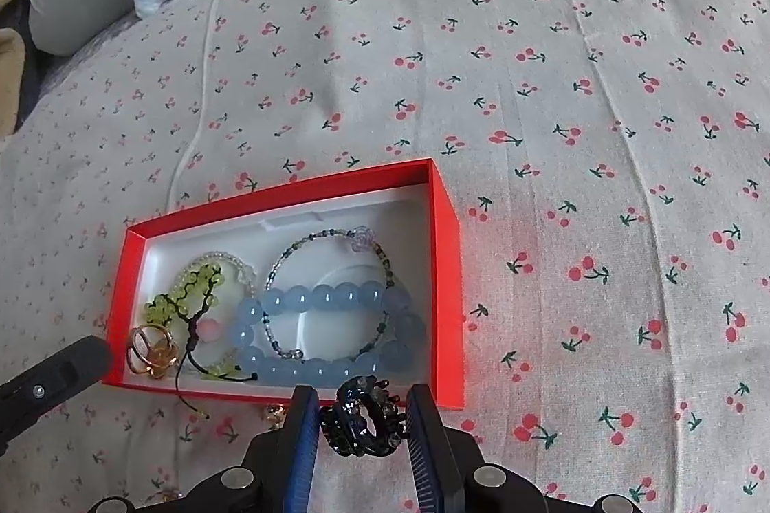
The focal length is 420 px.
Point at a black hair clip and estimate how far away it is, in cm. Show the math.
Position in the image: (348, 434)
Endpoints: (362, 377), (362, 456)
Span in pixels = 456 − 377 = 79 px
True span ≈ 2.3 cm
Depth = focal length × true span ÷ span in pixels = 420 × 2.3 ÷ 79 = 12.2 cm
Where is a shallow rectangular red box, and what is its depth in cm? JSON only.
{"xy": [413, 170], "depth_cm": 16.0}
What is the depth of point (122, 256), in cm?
21.2
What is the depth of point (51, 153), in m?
0.396
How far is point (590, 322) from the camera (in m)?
0.165
